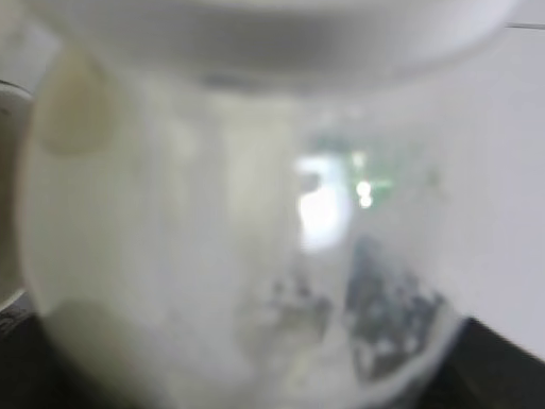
### Quick one: depth of the spot at pixel [496, 295] (mm)?
Close to 346 mm.

### How far does the camera sit from the spot at pixel [528, 239] (mm)?
340 mm.

### Depth to the spot at pixel [30, 392], please. I need it in mm.
That's 65 mm.

